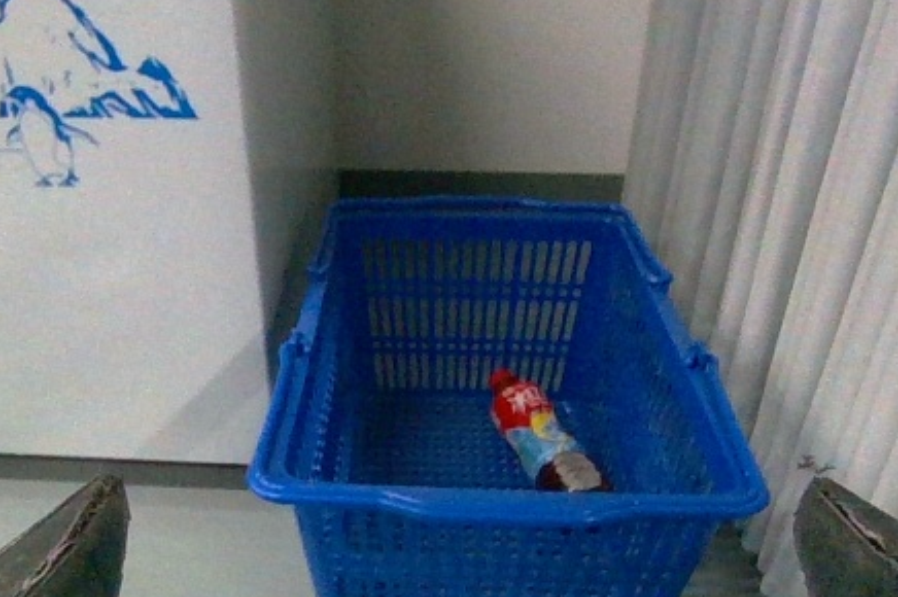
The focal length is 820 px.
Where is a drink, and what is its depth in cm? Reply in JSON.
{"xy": [546, 435], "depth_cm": 82.7}
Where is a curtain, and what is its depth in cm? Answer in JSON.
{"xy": [882, 192], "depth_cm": 53.4}
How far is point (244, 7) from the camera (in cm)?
60.5
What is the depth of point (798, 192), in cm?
63.1
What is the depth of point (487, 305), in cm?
91.4
